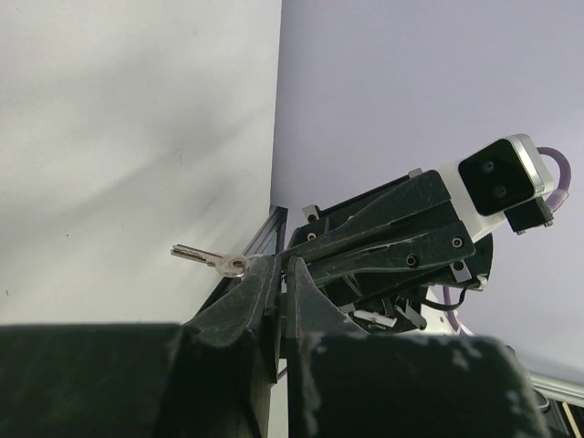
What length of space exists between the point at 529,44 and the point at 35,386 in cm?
67.1

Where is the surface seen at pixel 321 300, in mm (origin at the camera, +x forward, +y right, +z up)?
(94, 7, -21)

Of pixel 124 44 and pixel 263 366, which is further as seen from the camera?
pixel 124 44

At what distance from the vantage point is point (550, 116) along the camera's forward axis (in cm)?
54.9

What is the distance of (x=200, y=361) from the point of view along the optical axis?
0.042m

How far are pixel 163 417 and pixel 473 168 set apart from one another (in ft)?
0.793

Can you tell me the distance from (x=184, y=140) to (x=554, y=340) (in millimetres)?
783

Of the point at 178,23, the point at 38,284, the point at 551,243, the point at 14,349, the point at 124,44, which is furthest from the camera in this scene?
the point at 551,243

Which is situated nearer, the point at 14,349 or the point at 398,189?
the point at 14,349

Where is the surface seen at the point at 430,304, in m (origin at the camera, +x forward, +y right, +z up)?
(0.337, 0.127, -0.077)

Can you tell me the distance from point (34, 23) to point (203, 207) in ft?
0.819

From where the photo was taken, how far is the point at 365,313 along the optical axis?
334 mm

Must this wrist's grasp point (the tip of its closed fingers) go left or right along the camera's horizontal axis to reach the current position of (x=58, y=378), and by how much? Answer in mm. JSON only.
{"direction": "left", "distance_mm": 16}

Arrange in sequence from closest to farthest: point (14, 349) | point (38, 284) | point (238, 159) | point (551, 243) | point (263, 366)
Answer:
point (14, 349), point (263, 366), point (38, 284), point (238, 159), point (551, 243)

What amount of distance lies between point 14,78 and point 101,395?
0.212 metres

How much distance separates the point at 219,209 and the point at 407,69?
0.384 meters

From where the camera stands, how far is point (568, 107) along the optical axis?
53.8 cm

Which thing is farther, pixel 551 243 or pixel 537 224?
pixel 551 243

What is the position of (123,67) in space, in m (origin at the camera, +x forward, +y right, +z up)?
(0.248, -0.121, 0.108)

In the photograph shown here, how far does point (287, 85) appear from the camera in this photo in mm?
644

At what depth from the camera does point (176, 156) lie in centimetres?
33.9

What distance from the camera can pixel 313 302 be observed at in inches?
3.66

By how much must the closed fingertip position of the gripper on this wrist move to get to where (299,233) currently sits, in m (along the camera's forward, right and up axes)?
(0.083, 0.007, 0.009)

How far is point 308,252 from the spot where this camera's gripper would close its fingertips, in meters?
0.042

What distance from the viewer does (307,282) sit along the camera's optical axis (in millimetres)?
110

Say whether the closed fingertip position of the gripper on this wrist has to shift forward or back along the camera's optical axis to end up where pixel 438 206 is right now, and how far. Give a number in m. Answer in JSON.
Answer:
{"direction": "forward", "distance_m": 0.071}

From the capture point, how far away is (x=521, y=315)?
69.8 cm
